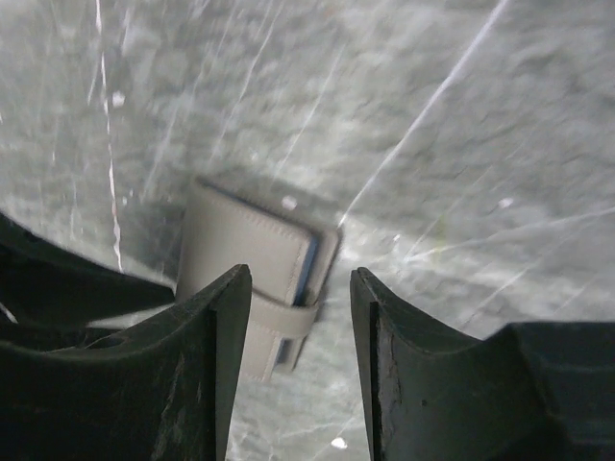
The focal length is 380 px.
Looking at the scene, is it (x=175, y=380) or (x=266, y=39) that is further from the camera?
(x=266, y=39)

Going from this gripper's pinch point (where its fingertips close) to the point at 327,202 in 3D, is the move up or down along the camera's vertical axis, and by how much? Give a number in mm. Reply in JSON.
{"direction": "up", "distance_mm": 29}

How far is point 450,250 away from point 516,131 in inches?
2.20

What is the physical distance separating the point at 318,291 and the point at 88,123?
16.6cm

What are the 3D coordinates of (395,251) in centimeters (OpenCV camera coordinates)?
(3.8, 1.1, 17.9)

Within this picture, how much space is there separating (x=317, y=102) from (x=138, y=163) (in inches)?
4.55

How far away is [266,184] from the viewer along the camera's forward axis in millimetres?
191

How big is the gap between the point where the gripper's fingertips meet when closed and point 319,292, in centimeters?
5.1

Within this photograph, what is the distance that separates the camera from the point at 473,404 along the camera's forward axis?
4.5 centimetres

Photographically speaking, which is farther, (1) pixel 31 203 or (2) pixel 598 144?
(1) pixel 31 203

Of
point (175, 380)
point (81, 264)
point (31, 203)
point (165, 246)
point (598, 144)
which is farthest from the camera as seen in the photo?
point (31, 203)

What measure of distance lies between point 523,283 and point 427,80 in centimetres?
9.5

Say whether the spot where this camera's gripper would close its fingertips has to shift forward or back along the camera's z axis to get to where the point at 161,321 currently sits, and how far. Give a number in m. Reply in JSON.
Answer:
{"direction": "back", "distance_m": 0.060}

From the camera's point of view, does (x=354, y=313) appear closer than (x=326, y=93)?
Yes

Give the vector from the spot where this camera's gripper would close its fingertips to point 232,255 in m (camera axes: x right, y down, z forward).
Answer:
(-0.038, -0.003, 0.040)

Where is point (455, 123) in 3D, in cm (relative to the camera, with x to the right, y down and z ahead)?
(5.6, -4.2, 15.0)

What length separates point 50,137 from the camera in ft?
0.772

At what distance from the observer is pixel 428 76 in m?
0.147

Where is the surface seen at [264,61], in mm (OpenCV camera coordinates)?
(-22, -74, 169)

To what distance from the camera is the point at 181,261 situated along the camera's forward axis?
8.21 inches

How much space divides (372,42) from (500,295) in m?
0.121

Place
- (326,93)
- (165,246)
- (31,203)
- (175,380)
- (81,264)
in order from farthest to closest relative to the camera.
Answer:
(31,203), (165,246), (81,264), (326,93), (175,380)

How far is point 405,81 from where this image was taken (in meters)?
0.151

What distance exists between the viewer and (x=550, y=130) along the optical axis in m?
0.139

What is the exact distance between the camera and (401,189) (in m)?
0.167

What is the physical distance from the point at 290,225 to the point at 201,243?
50mm

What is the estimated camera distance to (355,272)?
13.6cm
